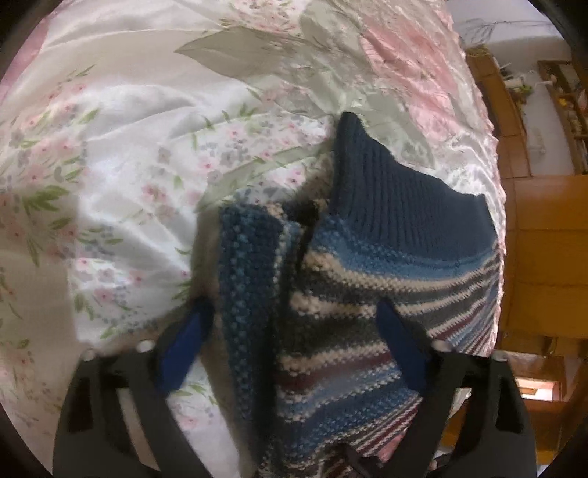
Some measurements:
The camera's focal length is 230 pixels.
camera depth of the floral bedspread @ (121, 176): 2.5 in.
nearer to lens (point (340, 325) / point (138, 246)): Point (138, 246).
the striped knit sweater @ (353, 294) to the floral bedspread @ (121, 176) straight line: 4.9 in.
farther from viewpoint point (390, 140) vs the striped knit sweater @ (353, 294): Point (390, 140).
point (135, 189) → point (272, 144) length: 2.6 in.
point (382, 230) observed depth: 5.3 in.
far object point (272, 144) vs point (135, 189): Point (272, 144).
